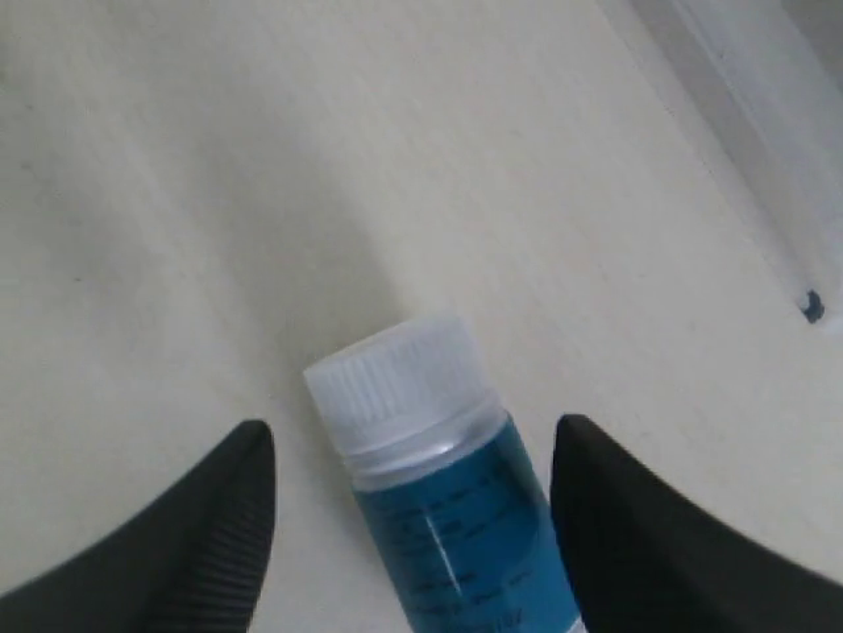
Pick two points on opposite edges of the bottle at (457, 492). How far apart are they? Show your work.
True span ≈ 3.4 cm
Edge pixels: (370, 529), (528, 462)
Apparent span = √((528 − 370)² + (529 − 462)²) = 172 px
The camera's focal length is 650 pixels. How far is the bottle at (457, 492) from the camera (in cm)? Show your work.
Distance = focal length × true span / apparent span = 650 × 3.4 / 172 = 12.8 cm
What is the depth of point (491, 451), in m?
0.124
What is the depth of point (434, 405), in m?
0.127
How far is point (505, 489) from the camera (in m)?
0.123
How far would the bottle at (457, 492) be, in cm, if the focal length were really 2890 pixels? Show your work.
Distance = focal length × true span / apparent span = 2890 × 3.4 / 172 = 57.1 cm
